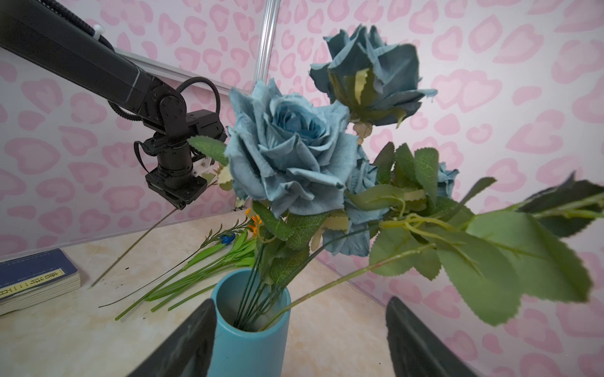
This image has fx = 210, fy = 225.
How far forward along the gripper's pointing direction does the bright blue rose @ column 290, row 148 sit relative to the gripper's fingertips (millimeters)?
50 millimeters.

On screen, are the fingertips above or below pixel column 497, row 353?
Above.

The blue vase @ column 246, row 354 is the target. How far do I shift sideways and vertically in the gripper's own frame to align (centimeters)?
4 centimeters to the left and 9 centimeters down.

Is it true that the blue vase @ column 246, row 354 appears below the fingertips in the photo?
Yes.

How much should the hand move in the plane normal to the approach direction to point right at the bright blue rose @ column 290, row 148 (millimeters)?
4 millimeters to the left and 55 millimeters up.

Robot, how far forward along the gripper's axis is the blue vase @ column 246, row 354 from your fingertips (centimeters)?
3 centimeters.

